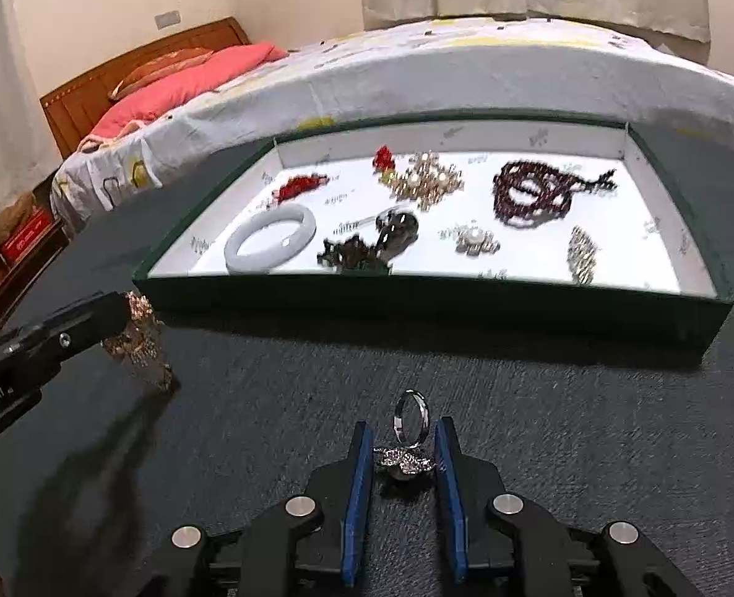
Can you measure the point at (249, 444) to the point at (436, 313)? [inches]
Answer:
approx 3.8 inches
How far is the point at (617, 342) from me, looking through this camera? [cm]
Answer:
13.5 centimeters or so.
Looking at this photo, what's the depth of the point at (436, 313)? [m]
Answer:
Around 0.152 meters.
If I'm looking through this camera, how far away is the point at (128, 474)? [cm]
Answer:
The point at (128, 474) sits about 14.9 centimeters away.
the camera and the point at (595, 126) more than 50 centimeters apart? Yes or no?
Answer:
no
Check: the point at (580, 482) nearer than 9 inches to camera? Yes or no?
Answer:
yes
